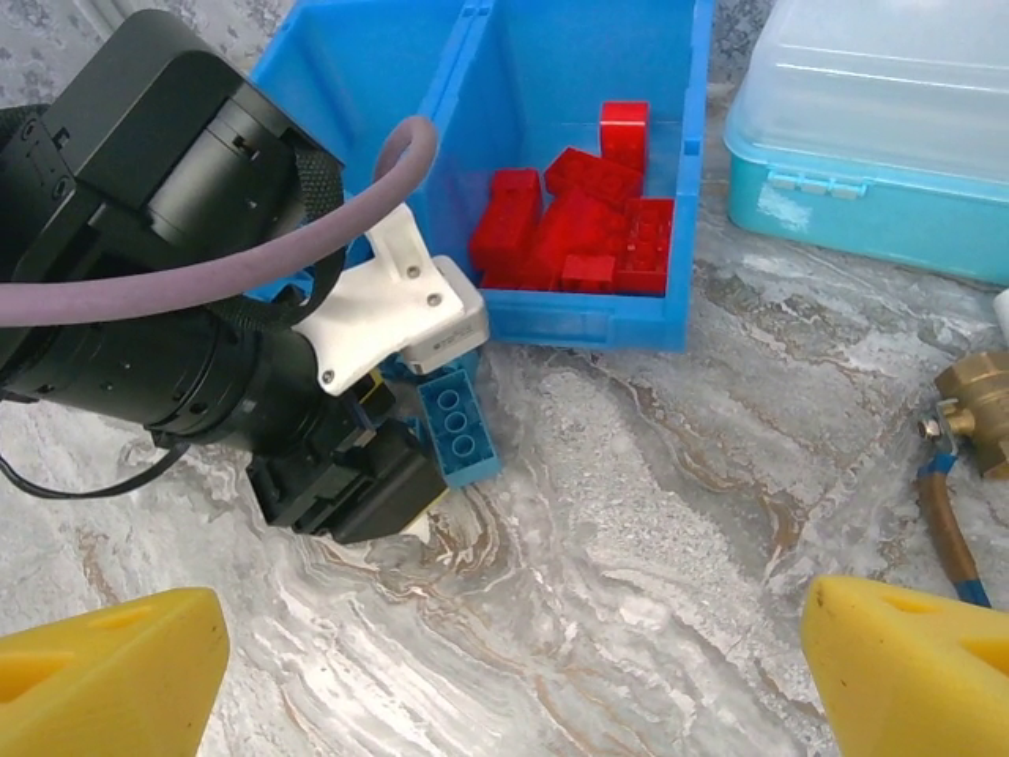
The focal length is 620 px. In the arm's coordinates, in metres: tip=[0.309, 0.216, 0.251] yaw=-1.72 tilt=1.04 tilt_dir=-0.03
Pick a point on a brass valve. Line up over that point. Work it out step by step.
Brass valve: pixel (975, 413)
Spot straight below the gripper: (613, 725)
Gap right in the image ≈ 0.191 m
Gap up in the image ≈ 0.126 m
Image right, in the arm's axes = (cos(yaw), sin(yaw)) = (cos(-1.72), sin(-1.72)) = (-0.149, -0.989)
Image up, in the arm's axes = (-sin(yaw), cos(yaw)) = (0.989, -0.149)
Move = gap right × image right + gap up × image up = 0.191 × (-0.149, -0.989) + 0.126 × (0.989, -0.149) = (0.096, -0.208) m
New position = tip + move = (0.309, 0.216) + (0.096, -0.208) = (0.405, 0.008) m
Length of the move = √(0.096² + (-0.208)²) = 0.229 m
Lined up before moving (within 0.02 m)? 0.229 ≥ 0.02, so no
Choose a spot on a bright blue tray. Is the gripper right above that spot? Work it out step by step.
Bright blue tray: pixel (689, 150)
Spot straight below the gripper: (613, 725)
Gap right in the image ≈ 0.072 m
Gap up in the image ≈ 0.243 m
Image right, in the arm's axes = (cos(yaw), sin(yaw)) = (cos(-1.72), sin(-1.72)) = (-0.149, -0.989)
Image up, in the arm's axes = (-sin(yaw), cos(yaw)) = (0.989, -0.149)
Move = gap right × image right + gap up × image up = 0.072 × (-0.149, -0.989) + 0.243 × (0.989, -0.149) = (0.230, -0.107) m
New position = tip + move = (0.309, 0.216) + (0.230, -0.107) = (0.539, 0.109) m
Length of the move = √(0.230² + (-0.107)²) = 0.254 m
Lined up (within 0.02 m)? 0.254 ≥ 0.02, so no
